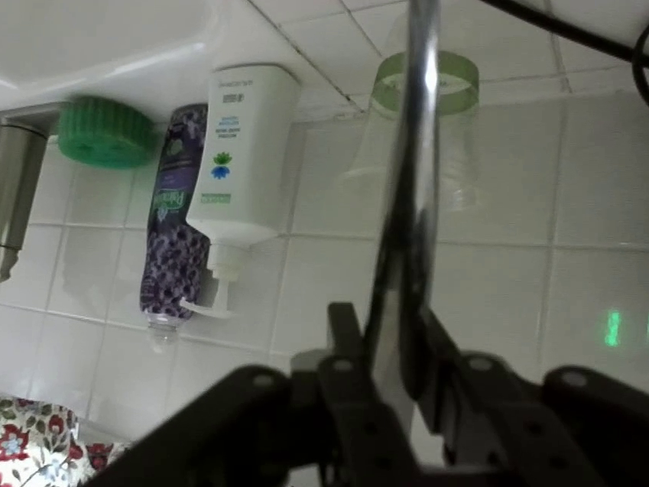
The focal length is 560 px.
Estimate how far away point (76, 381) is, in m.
0.641
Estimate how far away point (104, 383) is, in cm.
61.8
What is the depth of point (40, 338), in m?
0.685
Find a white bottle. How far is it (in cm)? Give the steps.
Position in the image: (254, 94)
Edges: (216, 317), (262, 65)
Apparent span = √((262 − 216)² + (317 − 65)²) = 256 px
Physical span ≈ 20.3 cm
Distance = focal length × physical span / apparent span = 560 × 20.3 / 256 = 44.4 cm
